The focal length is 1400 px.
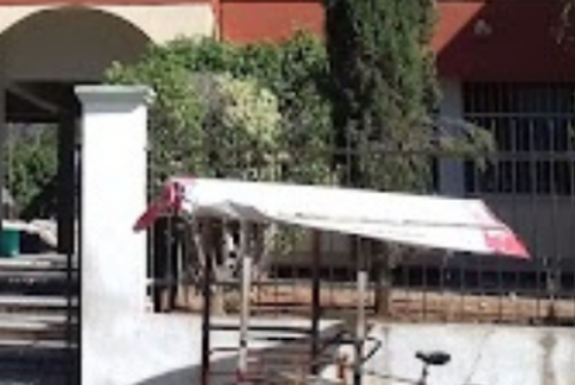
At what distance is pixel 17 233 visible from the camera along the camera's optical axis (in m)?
25.5

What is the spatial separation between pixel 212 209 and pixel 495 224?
1849 millimetres

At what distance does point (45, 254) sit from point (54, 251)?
1738 mm

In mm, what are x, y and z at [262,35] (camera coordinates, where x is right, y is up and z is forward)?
(-350, 2219, 19819)

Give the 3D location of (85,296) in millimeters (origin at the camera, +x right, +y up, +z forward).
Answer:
(-1491, -769, 10462)

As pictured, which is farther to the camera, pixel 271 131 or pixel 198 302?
pixel 271 131

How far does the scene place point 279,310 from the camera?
1158 cm

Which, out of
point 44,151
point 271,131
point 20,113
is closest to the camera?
point 271,131

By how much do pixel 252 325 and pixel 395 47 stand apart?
18.8 feet

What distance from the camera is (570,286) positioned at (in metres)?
10.7

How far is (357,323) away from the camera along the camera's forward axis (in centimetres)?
932

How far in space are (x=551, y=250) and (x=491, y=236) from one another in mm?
2544

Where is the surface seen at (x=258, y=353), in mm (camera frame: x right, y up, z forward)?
(-204, -1143, 10024)

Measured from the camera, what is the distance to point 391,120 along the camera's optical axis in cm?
1511

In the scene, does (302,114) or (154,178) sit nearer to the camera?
(154,178)

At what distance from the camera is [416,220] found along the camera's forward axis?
8.84m

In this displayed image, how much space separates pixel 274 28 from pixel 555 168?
933 centimetres

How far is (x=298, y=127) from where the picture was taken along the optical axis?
50.5 feet

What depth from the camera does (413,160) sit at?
38.4 feet

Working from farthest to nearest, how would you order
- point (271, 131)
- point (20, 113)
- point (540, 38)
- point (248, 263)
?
point (20, 113), point (540, 38), point (271, 131), point (248, 263)

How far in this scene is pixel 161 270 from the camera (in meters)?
11.0

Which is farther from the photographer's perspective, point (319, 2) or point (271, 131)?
point (319, 2)

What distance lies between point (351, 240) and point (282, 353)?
0.94 meters
